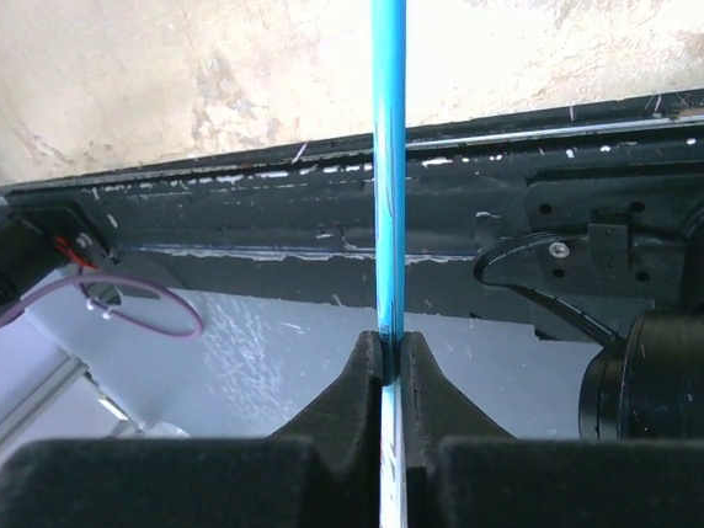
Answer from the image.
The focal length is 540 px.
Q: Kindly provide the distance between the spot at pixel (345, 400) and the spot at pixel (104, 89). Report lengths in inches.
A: about 14.0 inches
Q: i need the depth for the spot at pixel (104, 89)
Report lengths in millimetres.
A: about 374 millimetres
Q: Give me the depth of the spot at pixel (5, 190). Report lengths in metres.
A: about 0.572 metres
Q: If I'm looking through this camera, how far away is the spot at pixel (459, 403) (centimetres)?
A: about 9.0 centimetres
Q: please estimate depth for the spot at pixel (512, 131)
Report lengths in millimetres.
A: about 242 millimetres
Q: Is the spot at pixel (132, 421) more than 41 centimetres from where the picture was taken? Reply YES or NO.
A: YES
